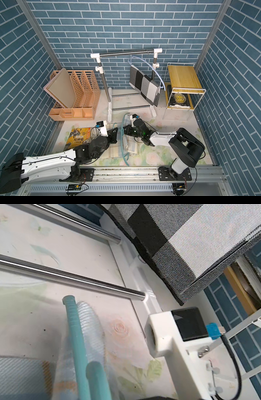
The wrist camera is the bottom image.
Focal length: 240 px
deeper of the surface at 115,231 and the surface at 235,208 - The surface at 115,231.
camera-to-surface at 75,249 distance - 48.7 centimeters.
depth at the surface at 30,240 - 41.7 centimeters.
